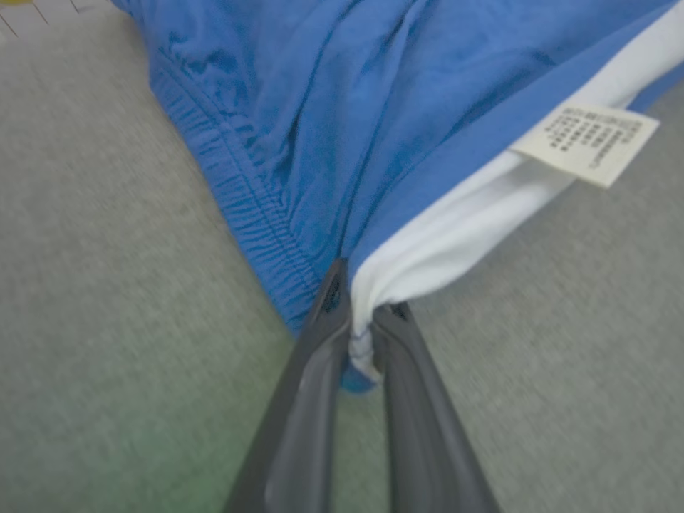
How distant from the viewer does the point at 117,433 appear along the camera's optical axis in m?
0.095

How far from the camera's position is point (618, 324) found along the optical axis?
118 millimetres

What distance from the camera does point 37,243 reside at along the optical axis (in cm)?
11.3

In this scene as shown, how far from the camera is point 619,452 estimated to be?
10.4 cm

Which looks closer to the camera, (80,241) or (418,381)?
(418,381)

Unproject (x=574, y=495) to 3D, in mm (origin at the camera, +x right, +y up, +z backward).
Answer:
(68, -70, -99)

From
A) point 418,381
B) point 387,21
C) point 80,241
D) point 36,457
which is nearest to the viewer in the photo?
point 418,381

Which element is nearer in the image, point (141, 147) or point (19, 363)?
point (19, 363)

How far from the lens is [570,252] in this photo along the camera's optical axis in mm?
126

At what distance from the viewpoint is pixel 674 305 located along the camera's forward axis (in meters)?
0.123

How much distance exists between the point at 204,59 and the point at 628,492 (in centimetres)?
21.4

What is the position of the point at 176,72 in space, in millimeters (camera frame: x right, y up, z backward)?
(-68, 76, -138)

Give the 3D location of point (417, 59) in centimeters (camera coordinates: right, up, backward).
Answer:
(3.0, 8.0, -13.7)

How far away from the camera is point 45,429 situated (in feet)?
0.307

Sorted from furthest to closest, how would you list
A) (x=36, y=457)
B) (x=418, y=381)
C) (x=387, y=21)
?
(x=387, y=21)
(x=36, y=457)
(x=418, y=381)

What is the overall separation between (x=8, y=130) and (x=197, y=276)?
0.103m

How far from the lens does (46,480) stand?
90mm

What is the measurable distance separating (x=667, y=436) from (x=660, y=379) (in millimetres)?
18

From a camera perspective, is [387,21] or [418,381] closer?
[418,381]

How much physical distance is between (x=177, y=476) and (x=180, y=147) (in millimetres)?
109

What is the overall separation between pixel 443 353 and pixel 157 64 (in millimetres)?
159

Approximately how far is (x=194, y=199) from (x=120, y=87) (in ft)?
0.224

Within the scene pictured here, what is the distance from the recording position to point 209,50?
0.141 metres
